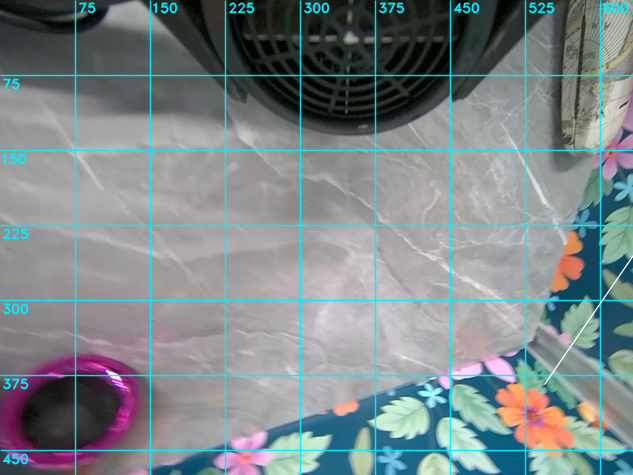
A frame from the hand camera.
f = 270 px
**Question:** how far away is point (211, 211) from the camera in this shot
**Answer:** About 8.4 inches from the camera.

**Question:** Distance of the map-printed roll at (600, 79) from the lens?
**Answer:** It's roughly 7.6 inches from the lens.

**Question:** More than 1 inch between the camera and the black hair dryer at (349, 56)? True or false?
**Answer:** true

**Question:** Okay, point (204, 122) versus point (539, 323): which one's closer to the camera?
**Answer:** point (204, 122)

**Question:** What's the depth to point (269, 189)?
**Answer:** Looks like 8.5 inches.

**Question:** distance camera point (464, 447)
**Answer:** Roughly 12.1 inches from the viewpoint.

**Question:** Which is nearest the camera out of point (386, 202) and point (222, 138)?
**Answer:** Going with point (222, 138).

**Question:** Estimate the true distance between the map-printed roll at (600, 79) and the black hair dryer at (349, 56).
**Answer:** I get 10.6 inches.

